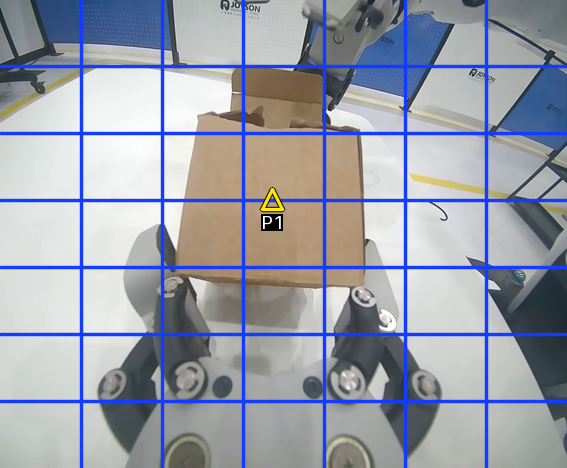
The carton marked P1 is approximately 83 mm in width.
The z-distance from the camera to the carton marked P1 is 98 mm.
